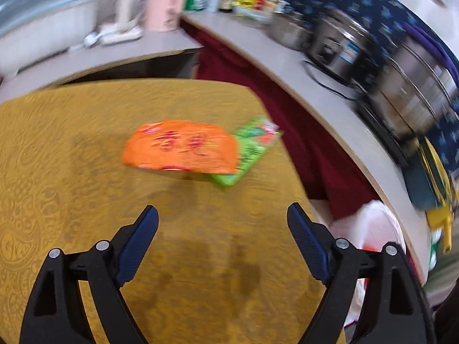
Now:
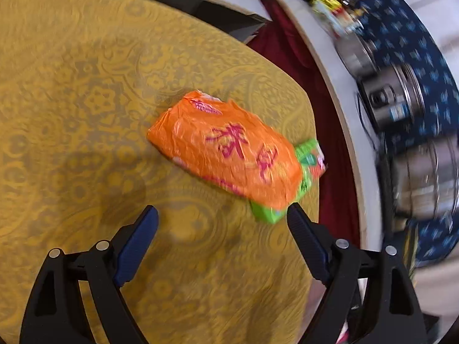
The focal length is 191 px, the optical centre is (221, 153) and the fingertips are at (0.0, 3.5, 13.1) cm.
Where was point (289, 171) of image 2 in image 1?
[220, 143]
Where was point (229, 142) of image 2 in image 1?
[167, 142]
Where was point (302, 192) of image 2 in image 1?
[254, 156]
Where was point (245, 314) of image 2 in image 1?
[245, 274]
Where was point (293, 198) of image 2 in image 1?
[238, 161]
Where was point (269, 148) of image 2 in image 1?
[196, 135]
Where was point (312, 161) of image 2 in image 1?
[259, 132]
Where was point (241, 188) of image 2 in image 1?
[186, 166]
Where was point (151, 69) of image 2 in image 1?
[115, 124]
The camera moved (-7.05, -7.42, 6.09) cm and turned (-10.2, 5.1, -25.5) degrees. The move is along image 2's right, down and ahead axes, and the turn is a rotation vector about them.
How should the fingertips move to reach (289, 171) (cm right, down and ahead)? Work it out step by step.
In image 1: (220, 143)
Lens distortion: small
Without the rotation = (220, 143) rotated by (10.2, -5.1, 25.5) degrees = (215, 106)
Shift in x = 215 − 289 = -74 px
Pixels from centre = 215 − 221 = -6 px
Depth = (focal length × move right − pixels from centre × move ahead) / shift = (191 × (-7.05) − (-6) × 6.09) / (-74) = (-1346.55 − (-36.54)) / (-74) = -1310.01 / (-74) = 17.7 cm
Right of the camera ≈ 6.6 cm
Down from the camera ≈ 1.8 cm
From the fingertips = (right, down, depth) − fingertips = (6.6, 1.8, 17.7) − (0.0, 3.5, 13.1) = (6.6, -1.7, 4.6) cm
Between the fingers? no
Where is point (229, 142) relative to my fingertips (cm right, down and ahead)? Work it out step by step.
In image 1: (167, 142)
Lens distortion: small
Without the rotation = (167, 142) rotated by (10.2, -5.1, 25.5) degrees = (165, 80)
Shift in x = 165 − 229 = -64 px
Pixels from centre = 165 − 221 = -56 px
Depth = (focal length × move right − pixels from centre × move ahead) / shift = (191 × (-7.05) − (-56) × 6.09) / (-64) = (-1346.55 − (-341.04)) / (-64) = -1005.51 / (-64) = 15.7 cm
Right of the camera = (x − centre x) × depth / focal length = (229 − 221) × 15.7 / 191 = 0.7 cm
Down from the camera = (y − centre y) × depth / focal length = (142 − 153) × 15.7 / 191 = -0.9 cm
From the fingertips = (right, down, depth) − fingertips = (0.7, -0.9, 15.7) − (0.0, 3.5, 13.1) = (0.7, -4.4, 2.6) cm
Between the fingers? no
